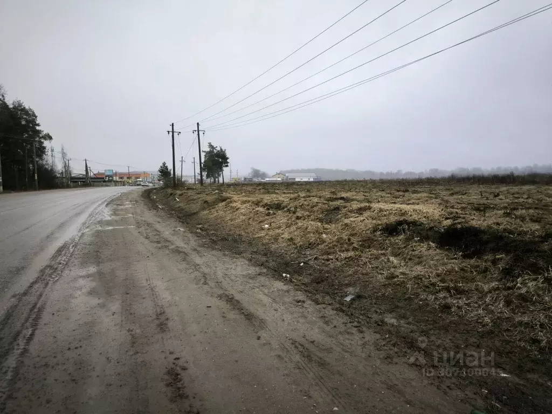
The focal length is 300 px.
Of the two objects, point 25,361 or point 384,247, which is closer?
point 25,361

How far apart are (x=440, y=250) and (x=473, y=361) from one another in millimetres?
2759

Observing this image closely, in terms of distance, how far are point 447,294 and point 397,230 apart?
2.58 metres

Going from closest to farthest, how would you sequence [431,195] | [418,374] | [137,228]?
[418,374] → [137,228] → [431,195]

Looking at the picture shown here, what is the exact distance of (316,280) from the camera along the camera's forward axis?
544 cm

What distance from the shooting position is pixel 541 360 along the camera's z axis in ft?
9.62

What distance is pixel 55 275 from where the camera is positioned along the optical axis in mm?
5418

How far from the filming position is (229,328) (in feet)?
11.9

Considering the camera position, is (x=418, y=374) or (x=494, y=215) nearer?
(x=418, y=374)

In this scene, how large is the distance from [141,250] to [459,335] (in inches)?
260

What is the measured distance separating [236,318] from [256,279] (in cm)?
158

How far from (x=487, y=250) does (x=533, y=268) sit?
2.73 ft

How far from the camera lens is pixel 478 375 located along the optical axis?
2.80 m

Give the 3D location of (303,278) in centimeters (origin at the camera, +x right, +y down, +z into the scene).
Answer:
(52, 133, 554)

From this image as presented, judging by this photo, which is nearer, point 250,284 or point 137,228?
point 250,284

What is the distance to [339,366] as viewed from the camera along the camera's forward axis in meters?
2.93

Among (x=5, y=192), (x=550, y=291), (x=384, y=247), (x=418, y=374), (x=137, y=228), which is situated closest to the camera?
(x=418, y=374)

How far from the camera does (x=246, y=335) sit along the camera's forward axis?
3465 mm

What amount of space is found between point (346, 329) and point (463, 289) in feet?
6.43

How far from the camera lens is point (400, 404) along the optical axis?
243 cm

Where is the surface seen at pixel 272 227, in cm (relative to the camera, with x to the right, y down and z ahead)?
(-11, 63, 927)

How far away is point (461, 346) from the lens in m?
3.26

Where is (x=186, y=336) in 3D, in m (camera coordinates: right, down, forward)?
(-1.02, 1.48, 3.41)
